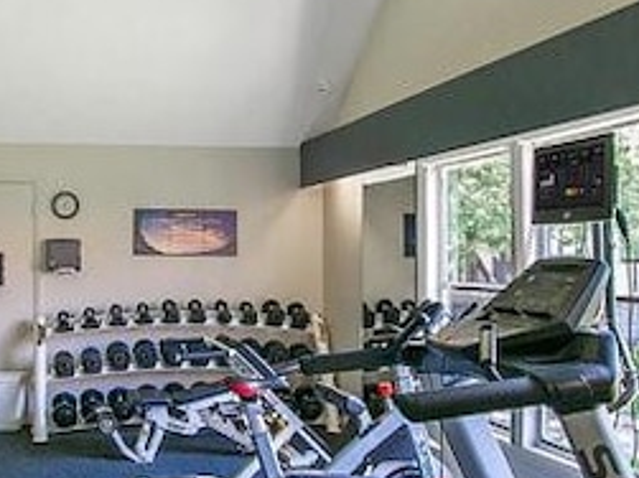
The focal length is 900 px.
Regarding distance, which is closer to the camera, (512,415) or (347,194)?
(512,415)

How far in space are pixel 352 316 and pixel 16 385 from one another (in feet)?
9.63

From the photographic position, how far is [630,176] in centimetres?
420

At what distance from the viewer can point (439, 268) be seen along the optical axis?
20.0ft

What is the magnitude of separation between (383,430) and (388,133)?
111 inches

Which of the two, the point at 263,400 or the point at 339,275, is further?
the point at 339,275

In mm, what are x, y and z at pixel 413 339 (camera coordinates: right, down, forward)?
(345, 378, 3337)

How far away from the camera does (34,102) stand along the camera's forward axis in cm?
730

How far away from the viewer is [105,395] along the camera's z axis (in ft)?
24.6

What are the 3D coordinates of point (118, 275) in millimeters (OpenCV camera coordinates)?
(-1805, 336, 7914)

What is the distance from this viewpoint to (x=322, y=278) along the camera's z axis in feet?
27.4

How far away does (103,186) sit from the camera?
26.1ft

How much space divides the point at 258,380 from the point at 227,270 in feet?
12.9

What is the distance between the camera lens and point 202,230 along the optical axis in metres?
8.12

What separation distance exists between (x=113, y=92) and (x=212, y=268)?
71.9 inches

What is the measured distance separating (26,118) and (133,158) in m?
1.00

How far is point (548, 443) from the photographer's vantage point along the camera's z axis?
4871mm

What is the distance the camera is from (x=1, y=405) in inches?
294

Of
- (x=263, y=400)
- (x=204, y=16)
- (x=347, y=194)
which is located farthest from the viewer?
(x=347, y=194)

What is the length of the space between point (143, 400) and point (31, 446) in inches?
65.0

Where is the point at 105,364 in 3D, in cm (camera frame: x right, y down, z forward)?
(-186, 109, 760)

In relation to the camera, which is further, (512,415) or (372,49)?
(372,49)

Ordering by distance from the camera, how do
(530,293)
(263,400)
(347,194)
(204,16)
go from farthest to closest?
(347,194) > (204,16) > (263,400) > (530,293)
